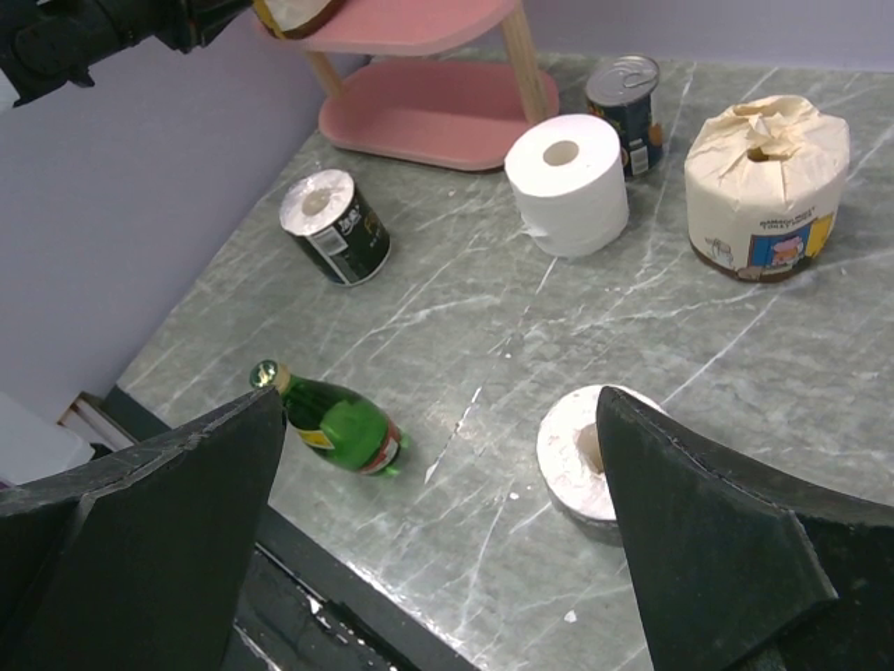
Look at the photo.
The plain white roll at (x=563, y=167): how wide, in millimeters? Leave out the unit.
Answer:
108
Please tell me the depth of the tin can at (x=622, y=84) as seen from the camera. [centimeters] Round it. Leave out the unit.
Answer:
55
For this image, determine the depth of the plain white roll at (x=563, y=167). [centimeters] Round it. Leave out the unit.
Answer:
53
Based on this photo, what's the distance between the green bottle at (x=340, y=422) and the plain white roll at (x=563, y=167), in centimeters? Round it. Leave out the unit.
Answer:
32
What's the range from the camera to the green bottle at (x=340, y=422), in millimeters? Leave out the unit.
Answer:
471
